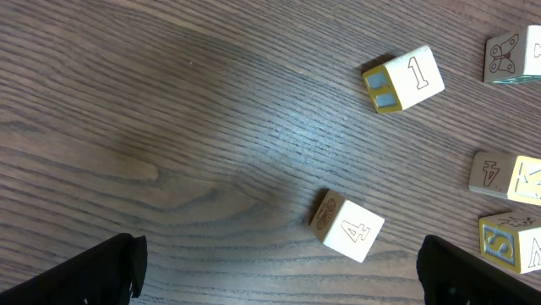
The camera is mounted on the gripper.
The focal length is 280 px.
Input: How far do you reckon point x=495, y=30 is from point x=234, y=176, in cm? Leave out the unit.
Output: 21.8
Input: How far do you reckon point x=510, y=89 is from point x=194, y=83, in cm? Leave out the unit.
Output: 23.1
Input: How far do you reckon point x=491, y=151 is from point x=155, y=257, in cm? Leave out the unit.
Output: 25.5
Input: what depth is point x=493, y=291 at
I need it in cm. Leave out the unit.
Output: 6.0
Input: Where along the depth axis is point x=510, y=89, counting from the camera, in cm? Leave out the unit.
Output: 20.6
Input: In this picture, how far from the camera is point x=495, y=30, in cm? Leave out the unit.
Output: 20.0
